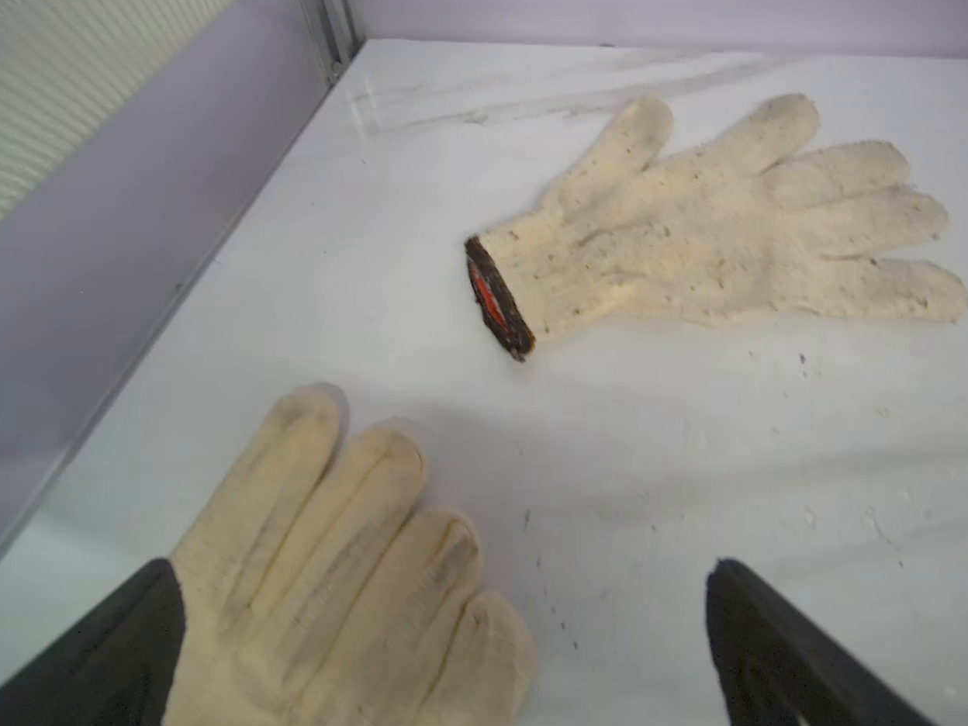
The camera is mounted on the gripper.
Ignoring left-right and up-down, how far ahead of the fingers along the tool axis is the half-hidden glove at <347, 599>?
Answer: 2.1 in
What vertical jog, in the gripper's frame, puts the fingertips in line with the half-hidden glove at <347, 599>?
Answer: 3.1 in down
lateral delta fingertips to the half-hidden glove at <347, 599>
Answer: 1.4 in left
